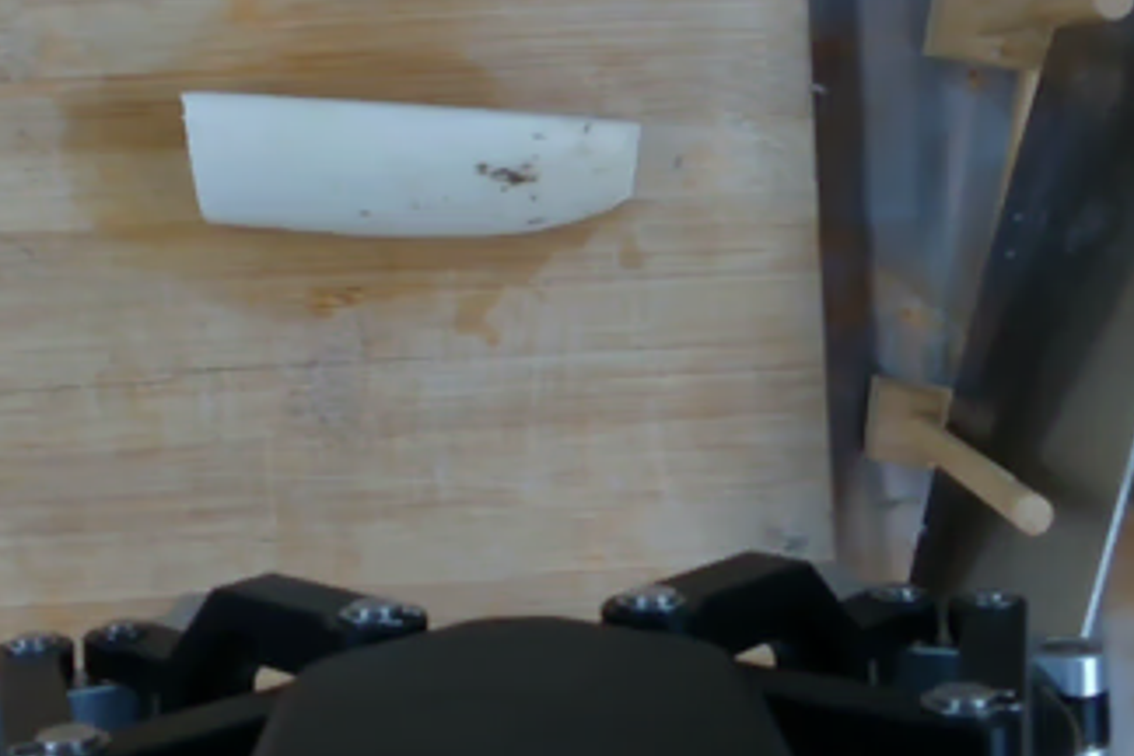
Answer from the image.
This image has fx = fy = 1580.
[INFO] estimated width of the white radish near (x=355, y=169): 34 mm
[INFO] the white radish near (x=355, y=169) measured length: 113 mm
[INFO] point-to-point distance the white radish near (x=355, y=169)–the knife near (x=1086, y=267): 182 mm
